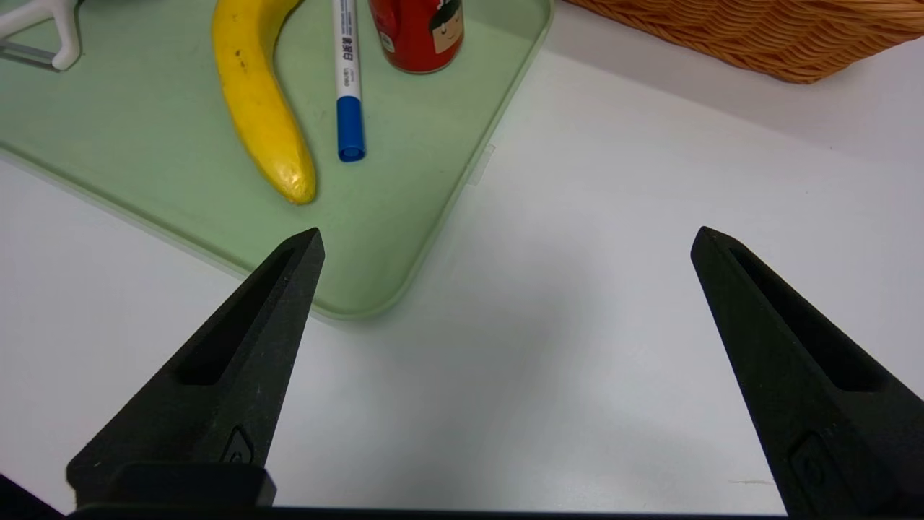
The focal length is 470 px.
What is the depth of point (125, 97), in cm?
31.2
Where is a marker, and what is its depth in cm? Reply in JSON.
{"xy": [351, 139], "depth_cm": 28.0}
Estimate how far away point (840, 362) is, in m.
0.075
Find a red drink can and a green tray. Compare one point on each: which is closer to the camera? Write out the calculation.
Red drink can: at (419, 24), depth: about 27.1 cm
Green tray: at (117, 123), depth: about 30.5 cm
Compare the depths: 27.1 < 30.5
Answer: red drink can
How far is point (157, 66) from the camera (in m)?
0.320
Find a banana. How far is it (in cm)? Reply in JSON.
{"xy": [251, 63], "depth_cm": 27.2}
